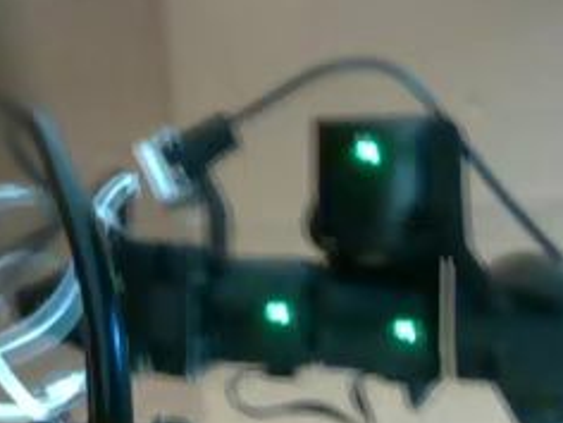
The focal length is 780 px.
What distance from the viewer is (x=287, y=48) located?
99.2 centimetres

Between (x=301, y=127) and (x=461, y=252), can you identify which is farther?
(x=301, y=127)

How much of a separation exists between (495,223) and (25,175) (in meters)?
0.56

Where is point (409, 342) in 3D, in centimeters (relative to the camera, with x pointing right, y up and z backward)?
(5.6, -6.0, -38.0)

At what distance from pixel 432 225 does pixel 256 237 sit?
640 millimetres

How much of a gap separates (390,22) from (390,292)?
649 mm

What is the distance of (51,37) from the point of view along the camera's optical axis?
68.0 centimetres

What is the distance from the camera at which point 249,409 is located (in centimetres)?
102.9

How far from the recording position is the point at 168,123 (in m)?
1.00

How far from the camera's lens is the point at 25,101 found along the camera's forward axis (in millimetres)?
622

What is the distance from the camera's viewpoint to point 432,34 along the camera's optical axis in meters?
0.96

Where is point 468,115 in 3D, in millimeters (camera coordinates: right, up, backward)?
(209, 112, -961)

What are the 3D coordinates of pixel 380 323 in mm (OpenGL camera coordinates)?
(43, -52, -380)

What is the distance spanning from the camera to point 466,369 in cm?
36.7

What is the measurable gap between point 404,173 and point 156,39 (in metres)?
0.67

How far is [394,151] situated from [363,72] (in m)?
0.62

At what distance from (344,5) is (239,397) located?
1.685ft

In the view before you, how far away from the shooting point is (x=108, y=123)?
0.80 meters

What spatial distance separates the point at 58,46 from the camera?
694 mm
